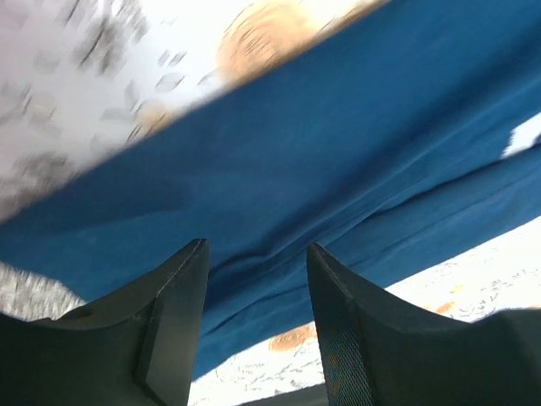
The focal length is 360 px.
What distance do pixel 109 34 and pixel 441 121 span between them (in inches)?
6.16

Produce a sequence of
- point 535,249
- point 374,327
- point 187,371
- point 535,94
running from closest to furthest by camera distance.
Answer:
1. point 374,327
2. point 187,371
3. point 535,94
4. point 535,249

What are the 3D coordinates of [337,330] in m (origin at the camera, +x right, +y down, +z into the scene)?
(0.016, 0.031, 0.087)

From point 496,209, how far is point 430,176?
0.274 feet

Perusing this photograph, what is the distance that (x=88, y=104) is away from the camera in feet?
0.408

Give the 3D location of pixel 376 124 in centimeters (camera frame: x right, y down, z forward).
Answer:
(5.1, -3.8, 17.4)

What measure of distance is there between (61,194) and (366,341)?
0.131 metres

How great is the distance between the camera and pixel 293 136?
0.160m

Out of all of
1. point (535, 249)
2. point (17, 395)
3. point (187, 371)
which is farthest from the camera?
point (535, 249)

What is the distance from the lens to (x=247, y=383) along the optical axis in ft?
1.086

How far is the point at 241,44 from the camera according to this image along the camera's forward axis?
0.131 metres

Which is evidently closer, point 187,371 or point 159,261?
point 187,371

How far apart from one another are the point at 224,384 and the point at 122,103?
27.1cm

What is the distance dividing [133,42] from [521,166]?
0.248 metres

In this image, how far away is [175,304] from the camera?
0.092 metres

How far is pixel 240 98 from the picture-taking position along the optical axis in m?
0.142

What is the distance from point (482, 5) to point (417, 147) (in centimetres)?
6.6

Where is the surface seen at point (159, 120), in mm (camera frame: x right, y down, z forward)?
(-43, -32, 138)

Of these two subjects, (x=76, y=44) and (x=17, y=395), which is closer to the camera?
(x=17, y=395)

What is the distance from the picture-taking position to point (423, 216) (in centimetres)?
23.1

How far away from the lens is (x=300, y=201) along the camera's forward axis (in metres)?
0.189

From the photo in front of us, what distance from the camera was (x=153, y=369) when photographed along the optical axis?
0.074 m

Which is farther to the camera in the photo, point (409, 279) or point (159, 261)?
point (409, 279)
